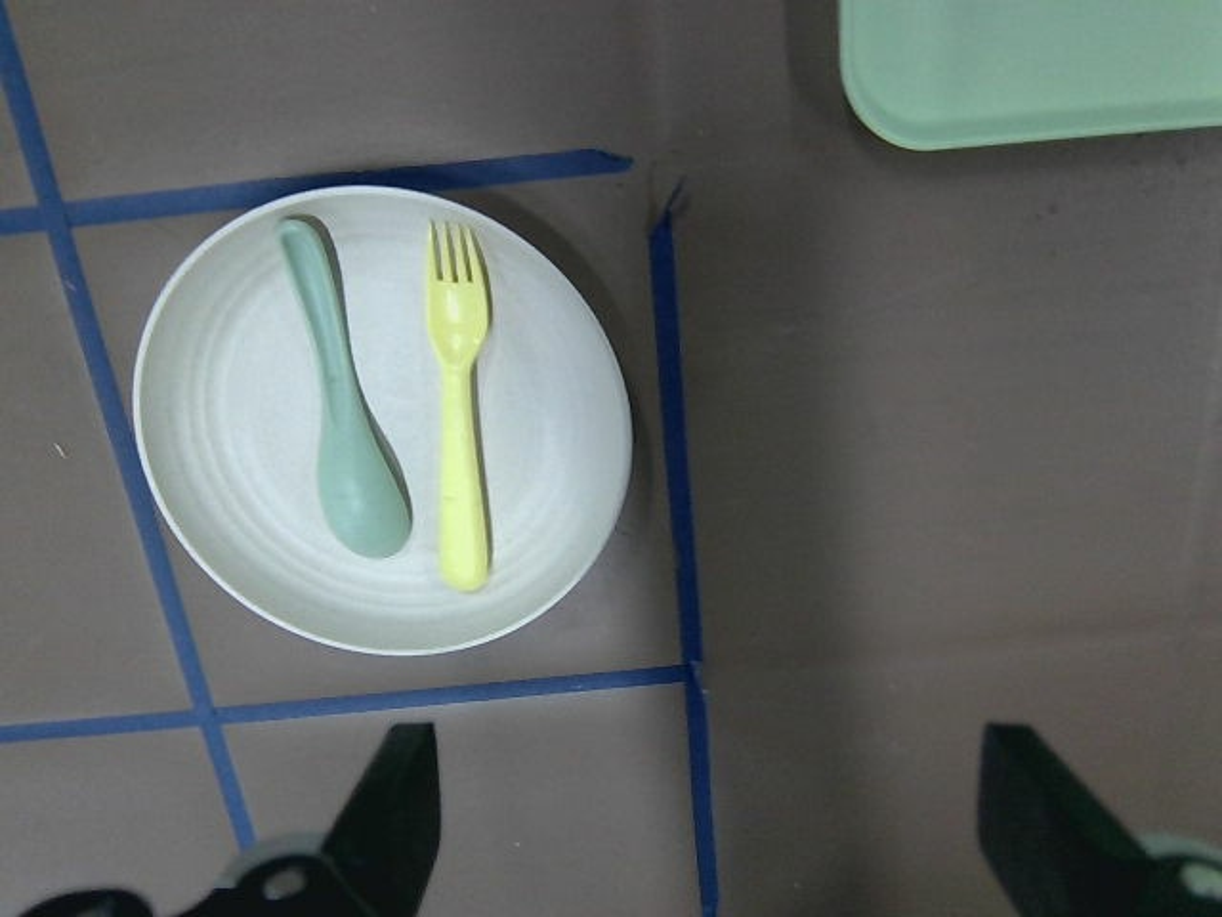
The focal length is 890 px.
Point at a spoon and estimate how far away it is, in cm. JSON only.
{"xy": [340, 409], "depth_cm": 37.9}
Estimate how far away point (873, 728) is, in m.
0.459
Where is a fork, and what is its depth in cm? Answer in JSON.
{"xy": [461, 423], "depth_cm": 37.9}
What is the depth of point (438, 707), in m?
0.449
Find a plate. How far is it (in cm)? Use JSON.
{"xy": [231, 423], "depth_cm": 38.7}
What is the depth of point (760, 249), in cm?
36.8
